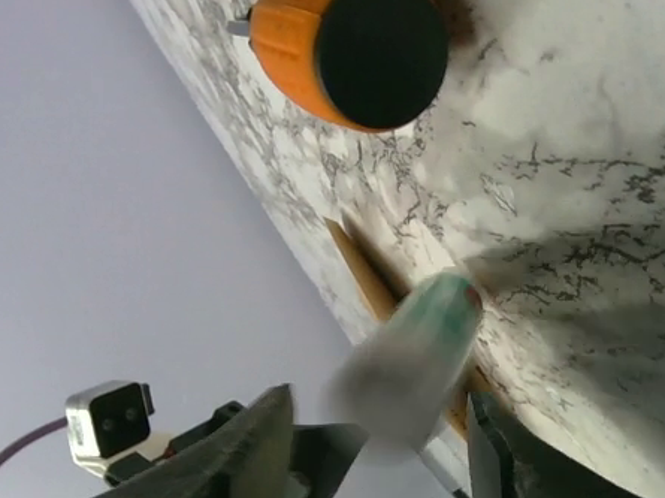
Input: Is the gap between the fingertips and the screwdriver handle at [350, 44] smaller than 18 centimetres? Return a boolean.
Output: true
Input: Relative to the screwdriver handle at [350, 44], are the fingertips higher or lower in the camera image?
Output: lower
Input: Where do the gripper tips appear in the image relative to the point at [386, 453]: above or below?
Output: above
